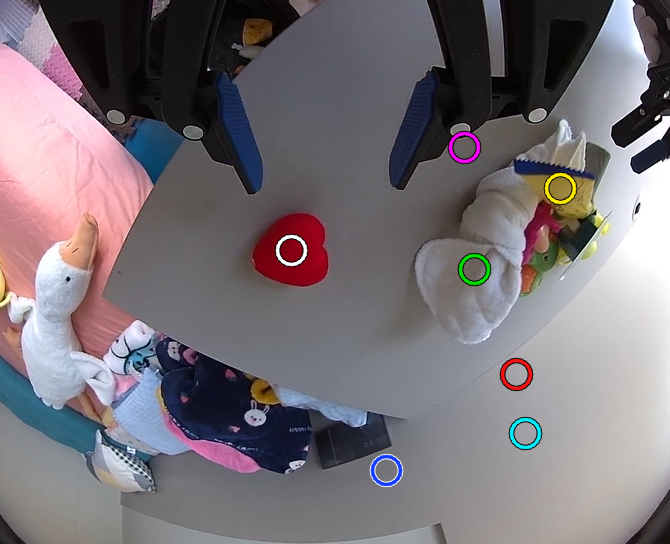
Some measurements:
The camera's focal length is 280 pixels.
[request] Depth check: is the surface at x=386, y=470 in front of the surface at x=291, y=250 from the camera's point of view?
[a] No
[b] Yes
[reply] [a]
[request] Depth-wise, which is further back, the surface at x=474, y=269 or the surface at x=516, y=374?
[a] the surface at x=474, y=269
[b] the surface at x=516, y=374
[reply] [b]
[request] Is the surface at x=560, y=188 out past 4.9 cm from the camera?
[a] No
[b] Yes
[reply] [b]
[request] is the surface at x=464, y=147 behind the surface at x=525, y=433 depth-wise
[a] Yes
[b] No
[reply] [b]
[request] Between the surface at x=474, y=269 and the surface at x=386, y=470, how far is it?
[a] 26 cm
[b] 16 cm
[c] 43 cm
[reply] [c]
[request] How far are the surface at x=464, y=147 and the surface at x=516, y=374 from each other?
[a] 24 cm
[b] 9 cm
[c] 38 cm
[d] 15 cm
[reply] [c]
